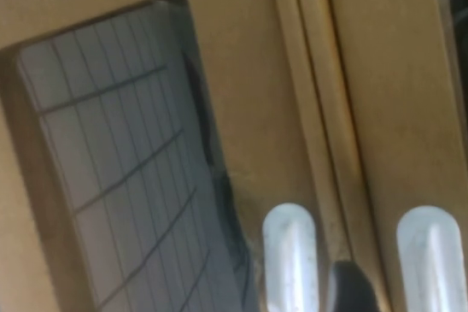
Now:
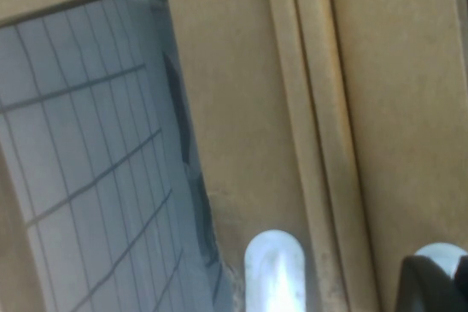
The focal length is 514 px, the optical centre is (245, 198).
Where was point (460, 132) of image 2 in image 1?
[444, 109]
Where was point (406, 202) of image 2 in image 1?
[400, 173]
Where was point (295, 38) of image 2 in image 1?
[298, 35]
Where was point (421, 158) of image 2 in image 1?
[412, 134]
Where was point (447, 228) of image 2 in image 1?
[437, 194]
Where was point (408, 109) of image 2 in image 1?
[399, 92]
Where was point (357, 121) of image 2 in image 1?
[355, 105]
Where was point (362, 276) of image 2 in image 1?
[366, 240]
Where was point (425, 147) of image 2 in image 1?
[415, 124]
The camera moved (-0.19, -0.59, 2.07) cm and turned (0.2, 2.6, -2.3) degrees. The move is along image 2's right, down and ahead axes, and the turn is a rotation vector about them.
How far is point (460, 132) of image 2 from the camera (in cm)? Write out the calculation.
Match in image 1: (444, 109)
Lens distortion: small
With the camera's turn undone = (444, 109) rotated by (-0.2, -2.6, 2.3) degrees = (421, 120)
Parallax in x = 421 - 460 = -39 px
Pixels from centre = 421 - 245 = 176 px
Depth = (focal length * move right - pixels from centre * move ahead) / parallax = (514 * (-0.19) - 176 * 2.07) / (-39) = (-97.66 - 364.32) / (-39) = -461.98 / (-39) = 11.8 cm
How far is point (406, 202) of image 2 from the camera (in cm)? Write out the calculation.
Match in image 1: (400, 173)
Lens distortion: small
With the camera's turn undone = (400, 173) rotated by (-0.2, -2.6, 2.3) degrees = (376, 181)
Parallax in x = 376 - 406 = -30 px
Pixels from centre = 376 - 245 = 131 px
Depth = (focal length * move right - pixels from centre * move ahead) / parallax = (514 * (-0.19) - 131 * 2.07) / (-30) = (-97.66 - 271.17) / (-30) = -368.83 / (-30) = 12.3 cm
